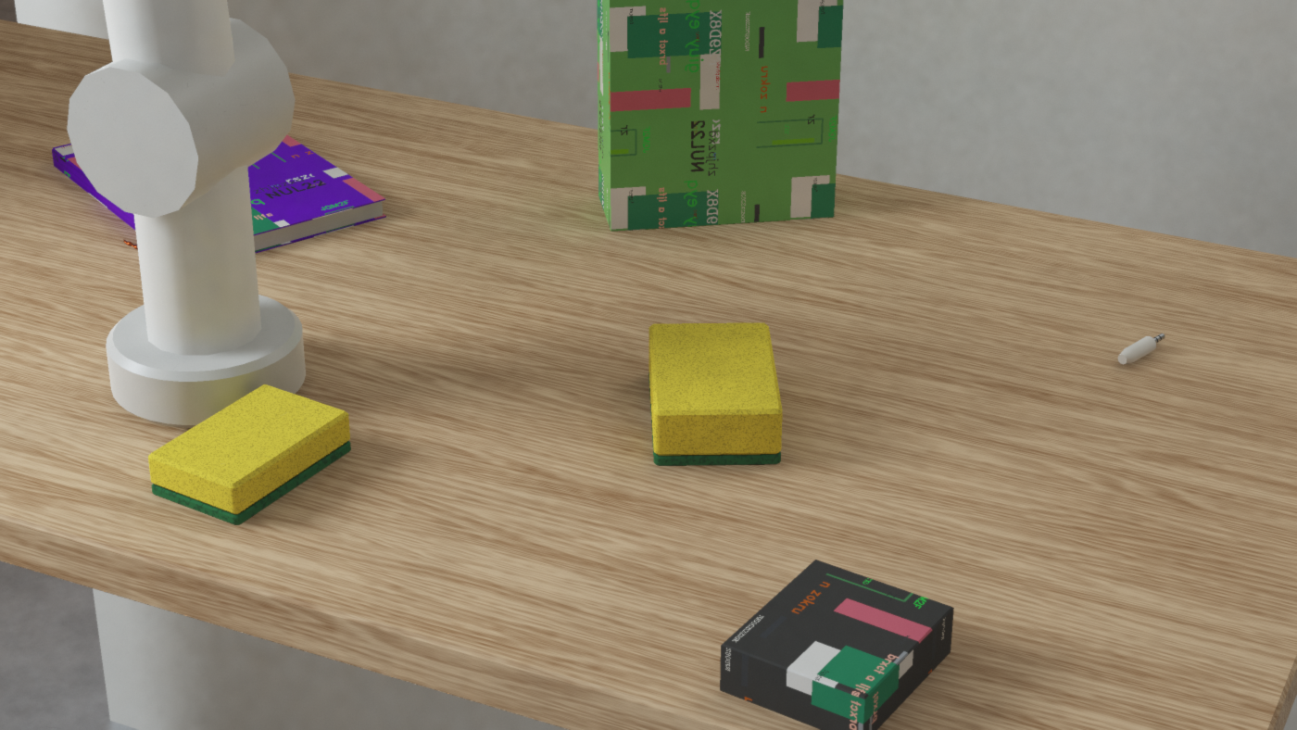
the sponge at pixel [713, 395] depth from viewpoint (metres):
1.22
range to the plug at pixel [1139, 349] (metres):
1.32
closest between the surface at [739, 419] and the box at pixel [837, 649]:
box at pixel [837, 649]
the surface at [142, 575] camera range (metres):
1.14
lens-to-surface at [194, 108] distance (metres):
1.17
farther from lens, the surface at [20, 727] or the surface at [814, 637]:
surface at [20, 727]
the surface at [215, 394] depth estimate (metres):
1.24
